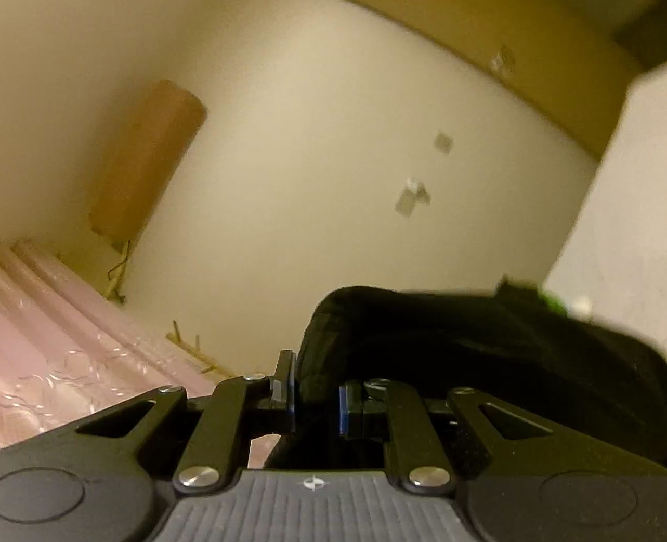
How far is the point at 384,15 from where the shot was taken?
5.708 ft

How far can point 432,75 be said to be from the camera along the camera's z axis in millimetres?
1800

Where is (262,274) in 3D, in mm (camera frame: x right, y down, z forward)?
(-369, 19, 2007)

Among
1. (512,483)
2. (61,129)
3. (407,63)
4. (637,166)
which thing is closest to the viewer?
(512,483)

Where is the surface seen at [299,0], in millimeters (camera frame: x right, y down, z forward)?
(-169, -1509, 1767)

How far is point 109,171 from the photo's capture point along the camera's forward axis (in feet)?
6.082

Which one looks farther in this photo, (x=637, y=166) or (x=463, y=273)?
(x=463, y=273)

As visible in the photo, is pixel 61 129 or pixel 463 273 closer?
pixel 61 129

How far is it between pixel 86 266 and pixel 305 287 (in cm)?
136.9

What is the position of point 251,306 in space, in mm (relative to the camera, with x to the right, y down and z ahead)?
(-438, 189, 2035)

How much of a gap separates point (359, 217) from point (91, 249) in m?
1.597

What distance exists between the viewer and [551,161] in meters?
1.822

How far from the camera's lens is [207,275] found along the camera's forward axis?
2.026 m

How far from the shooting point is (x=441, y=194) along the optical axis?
1.894 m

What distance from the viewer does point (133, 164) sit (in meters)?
1.844

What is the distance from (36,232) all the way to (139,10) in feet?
4.104

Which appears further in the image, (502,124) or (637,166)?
(502,124)

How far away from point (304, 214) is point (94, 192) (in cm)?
123.0

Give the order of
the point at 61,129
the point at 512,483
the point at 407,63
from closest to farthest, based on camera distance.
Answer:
the point at 512,483, the point at 61,129, the point at 407,63

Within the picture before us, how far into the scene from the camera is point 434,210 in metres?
1.908

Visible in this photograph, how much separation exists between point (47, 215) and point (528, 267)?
8.533 ft

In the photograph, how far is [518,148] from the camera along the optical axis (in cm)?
182.8

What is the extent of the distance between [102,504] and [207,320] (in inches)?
84.33
